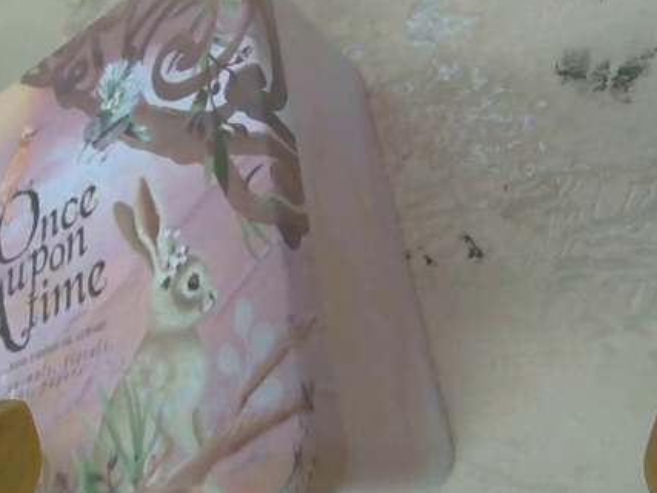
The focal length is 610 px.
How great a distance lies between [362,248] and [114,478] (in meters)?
0.09

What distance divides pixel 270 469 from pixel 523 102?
154mm

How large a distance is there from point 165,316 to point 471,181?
4.66 inches

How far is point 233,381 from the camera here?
14.0 centimetres

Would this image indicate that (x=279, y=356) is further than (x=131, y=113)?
No

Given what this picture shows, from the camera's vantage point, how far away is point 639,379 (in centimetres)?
17.3

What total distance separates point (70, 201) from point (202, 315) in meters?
0.08

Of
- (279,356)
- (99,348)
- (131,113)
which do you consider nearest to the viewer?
(279,356)

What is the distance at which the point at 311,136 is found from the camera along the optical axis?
0.587 ft

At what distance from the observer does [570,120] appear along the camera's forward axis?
0.20 metres

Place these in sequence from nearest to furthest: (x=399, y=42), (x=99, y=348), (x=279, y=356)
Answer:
(x=279, y=356), (x=99, y=348), (x=399, y=42)

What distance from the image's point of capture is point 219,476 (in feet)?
0.44

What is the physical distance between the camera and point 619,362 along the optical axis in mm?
176

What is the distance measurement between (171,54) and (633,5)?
0.513ft

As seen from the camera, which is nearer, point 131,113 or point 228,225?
point 228,225

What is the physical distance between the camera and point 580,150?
0.651 ft

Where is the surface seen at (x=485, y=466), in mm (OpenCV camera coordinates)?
(48, 67, 189)

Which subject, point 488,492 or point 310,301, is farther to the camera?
point 488,492

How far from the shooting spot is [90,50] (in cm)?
21.8

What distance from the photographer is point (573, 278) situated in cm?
18.9

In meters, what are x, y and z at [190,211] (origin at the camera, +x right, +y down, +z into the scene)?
(-0.037, -0.009, 0.164)

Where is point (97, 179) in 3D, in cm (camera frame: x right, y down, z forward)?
(-7.4, -2.1, 19.3)

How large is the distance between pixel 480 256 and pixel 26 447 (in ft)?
0.50
